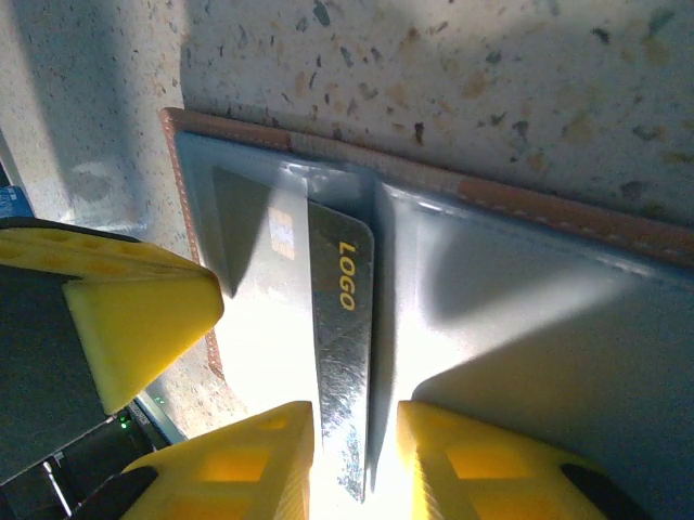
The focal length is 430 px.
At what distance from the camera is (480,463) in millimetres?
70

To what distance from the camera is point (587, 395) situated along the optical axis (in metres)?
0.064

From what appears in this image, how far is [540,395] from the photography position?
0.227ft

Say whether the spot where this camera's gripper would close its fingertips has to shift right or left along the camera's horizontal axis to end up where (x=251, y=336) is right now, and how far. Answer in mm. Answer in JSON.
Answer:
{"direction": "left", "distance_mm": 33}

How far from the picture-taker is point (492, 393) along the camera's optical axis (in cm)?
7.6

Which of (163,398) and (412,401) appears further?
(163,398)

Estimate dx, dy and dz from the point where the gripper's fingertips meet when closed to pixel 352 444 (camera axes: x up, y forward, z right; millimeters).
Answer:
(-13, 20, 0)

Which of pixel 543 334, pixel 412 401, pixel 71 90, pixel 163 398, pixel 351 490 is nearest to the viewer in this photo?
pixel 543 334

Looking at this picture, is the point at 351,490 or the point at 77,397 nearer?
the point at 77,397

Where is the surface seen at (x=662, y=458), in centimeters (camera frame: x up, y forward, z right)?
(-2.8, 6.0, 4.5)

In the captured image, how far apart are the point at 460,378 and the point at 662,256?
4.0 centimetres

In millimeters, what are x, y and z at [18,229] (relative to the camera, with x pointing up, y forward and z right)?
(10, 124, -98)

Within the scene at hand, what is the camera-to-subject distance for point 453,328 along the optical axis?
0.249ft

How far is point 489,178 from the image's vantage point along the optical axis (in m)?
0.066

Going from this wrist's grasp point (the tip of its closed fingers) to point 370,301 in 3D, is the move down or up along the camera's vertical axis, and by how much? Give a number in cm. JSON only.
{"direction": "up", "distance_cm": 2.7}

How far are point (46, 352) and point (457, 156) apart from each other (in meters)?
0.097

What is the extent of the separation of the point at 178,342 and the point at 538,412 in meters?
0.089

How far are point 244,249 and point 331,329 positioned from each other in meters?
0.037

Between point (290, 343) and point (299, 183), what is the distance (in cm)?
5.0

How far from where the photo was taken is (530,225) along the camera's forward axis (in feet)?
0.200

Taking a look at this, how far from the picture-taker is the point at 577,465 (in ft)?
0.207

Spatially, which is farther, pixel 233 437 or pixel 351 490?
pixel 351 490

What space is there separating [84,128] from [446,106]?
0.203 metres

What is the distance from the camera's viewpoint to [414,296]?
0.079 metres

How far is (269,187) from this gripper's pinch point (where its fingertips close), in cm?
5.6

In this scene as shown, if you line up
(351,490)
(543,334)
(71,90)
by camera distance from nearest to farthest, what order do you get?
(543,334)
(351,490)
(71,90)

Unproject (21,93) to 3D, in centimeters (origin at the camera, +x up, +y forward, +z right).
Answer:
(11.1, 27.3, -21.2)
